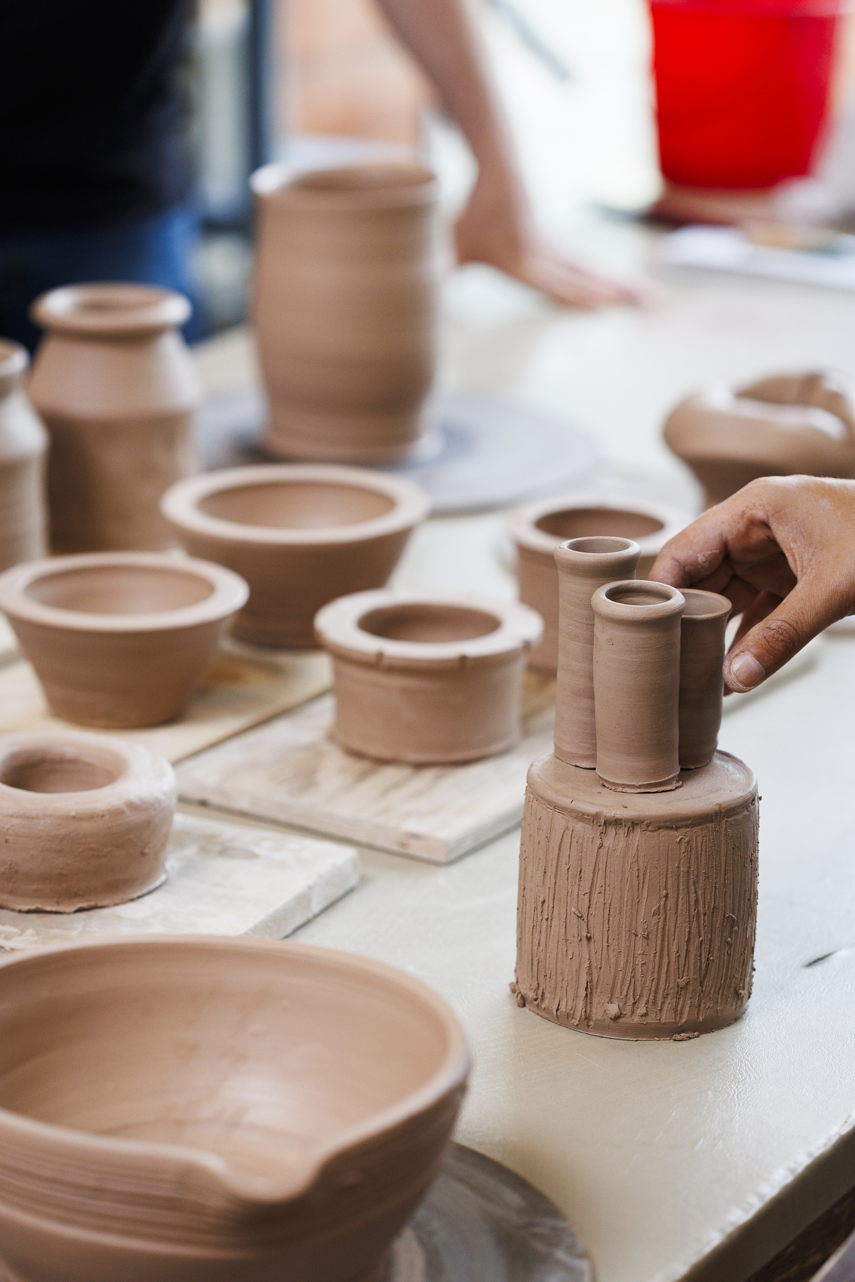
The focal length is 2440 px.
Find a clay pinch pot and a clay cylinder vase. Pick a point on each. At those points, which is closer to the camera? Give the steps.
Clay pinch pot: pixel (295, 537), depth ≈ 137.7 cm
Clay cylinder vase: pixel (345, 309), depth ≈ 162.6 cm
Compare the depths: 137.7 < 162.6
Closer: clay pinch pot
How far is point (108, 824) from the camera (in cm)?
114.4
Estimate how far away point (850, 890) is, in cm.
119.6
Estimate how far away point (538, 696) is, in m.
1.37
